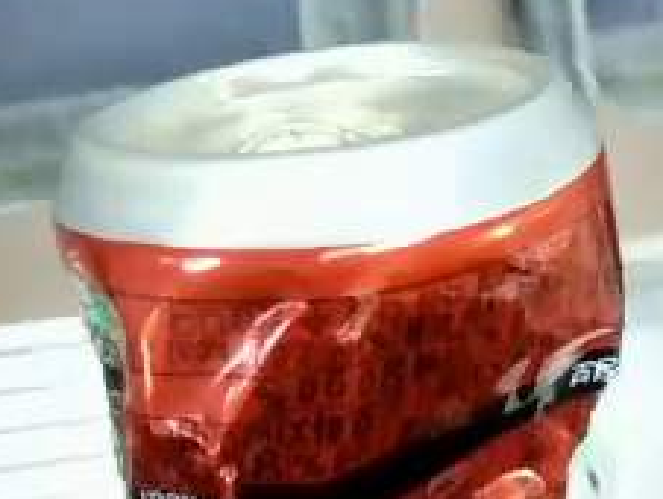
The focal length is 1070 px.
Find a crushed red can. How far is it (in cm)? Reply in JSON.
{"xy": [344, 256], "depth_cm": 9.4}
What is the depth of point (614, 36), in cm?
59.5
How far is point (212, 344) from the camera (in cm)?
9.7
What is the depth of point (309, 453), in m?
0.100
